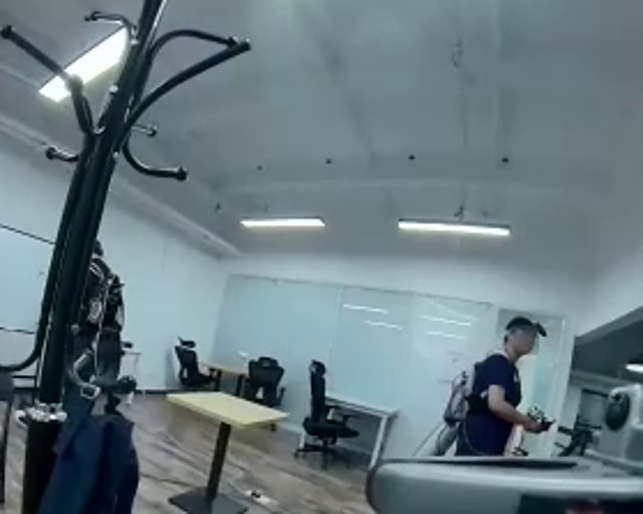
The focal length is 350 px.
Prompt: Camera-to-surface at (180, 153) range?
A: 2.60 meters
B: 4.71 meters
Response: B

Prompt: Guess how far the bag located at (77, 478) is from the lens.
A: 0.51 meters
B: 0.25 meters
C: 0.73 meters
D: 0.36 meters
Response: B

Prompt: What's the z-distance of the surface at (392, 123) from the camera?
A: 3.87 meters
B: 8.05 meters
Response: A

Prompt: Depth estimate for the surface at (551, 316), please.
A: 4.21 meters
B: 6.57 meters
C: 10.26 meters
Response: A

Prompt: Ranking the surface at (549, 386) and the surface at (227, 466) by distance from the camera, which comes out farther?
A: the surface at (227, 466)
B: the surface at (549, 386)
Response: B

